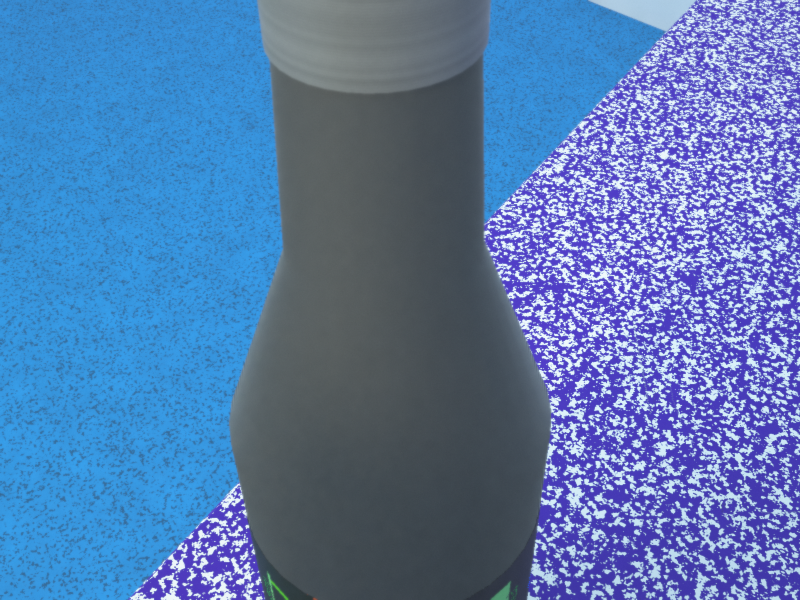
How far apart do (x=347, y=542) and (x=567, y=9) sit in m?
2.612

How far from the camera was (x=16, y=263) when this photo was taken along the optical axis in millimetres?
1867

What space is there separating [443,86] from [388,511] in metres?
0.071

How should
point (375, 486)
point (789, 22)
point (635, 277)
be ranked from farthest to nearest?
point (789, 22) → point (635, 277) → point (375, 486)

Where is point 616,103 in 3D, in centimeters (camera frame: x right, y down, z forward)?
(11.5, -10.4, 50.9)

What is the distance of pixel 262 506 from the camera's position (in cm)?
16.7

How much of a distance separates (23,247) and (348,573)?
6.212ft

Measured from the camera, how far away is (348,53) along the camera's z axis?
0.113 meters

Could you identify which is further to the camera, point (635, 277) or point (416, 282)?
point (635, 277)

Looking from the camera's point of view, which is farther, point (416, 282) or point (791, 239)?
point (791, 239)

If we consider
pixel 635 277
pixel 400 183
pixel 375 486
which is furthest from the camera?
pixel 635 277

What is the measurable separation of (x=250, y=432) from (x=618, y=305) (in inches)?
10.25

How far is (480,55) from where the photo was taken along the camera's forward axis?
0.401 feet

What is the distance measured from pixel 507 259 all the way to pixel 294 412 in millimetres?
275

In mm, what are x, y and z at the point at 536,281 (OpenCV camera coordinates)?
(58, -8, 408)

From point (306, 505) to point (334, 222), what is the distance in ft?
0.173

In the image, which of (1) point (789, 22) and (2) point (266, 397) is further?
(1) point (789, 22)

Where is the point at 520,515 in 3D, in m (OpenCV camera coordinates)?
(0.022, 0.039, 0.171)

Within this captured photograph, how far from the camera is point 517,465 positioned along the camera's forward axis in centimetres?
16.3

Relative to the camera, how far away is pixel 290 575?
0.177 metres

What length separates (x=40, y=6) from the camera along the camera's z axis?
104.77 inches

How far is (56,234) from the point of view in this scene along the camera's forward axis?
1.930 metres

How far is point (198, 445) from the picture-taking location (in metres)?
1.534
